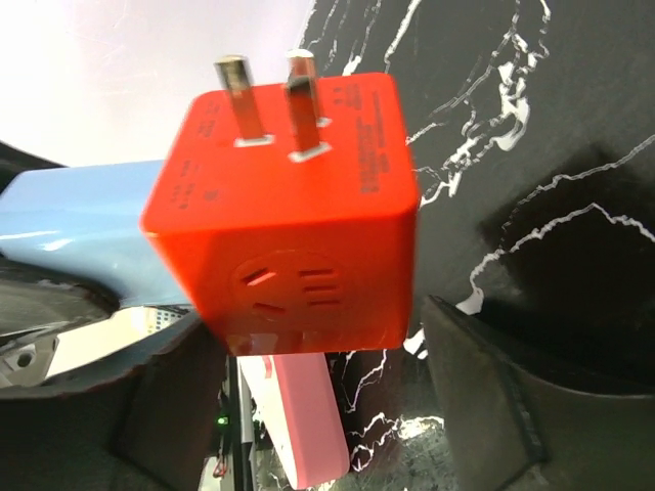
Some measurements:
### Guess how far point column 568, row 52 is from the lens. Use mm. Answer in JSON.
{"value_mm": 118}

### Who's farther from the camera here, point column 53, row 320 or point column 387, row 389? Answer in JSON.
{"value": "point column 387, row 389"}

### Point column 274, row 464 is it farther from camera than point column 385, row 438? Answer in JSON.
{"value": true}

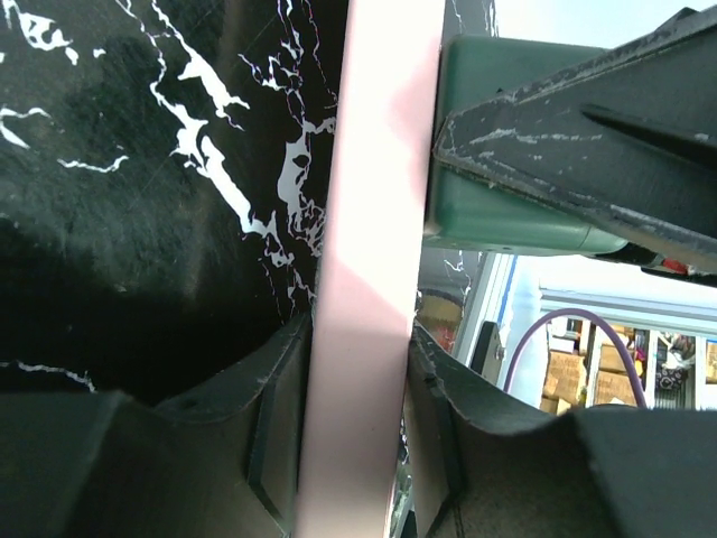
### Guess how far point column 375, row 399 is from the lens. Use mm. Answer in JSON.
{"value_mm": 121}

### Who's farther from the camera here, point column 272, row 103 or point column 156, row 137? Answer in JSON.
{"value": "point column 272, row 103"}

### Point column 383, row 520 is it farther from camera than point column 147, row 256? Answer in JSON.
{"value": true}

